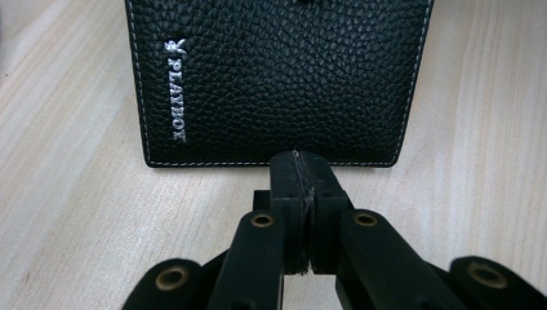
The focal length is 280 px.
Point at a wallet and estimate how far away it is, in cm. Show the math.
Pixel: (272, 76)
Edges: (136, 83), (414, 83)
Apparent size = 414 - 136 = 278 px
Actual size ~ 9.8 cm
Distance = focal length * actual size / apparent size = 280 * 9.8 / 278 = 9.9 cm
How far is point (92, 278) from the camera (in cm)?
9.8
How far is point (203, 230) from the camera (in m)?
0.107
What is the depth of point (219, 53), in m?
0.096
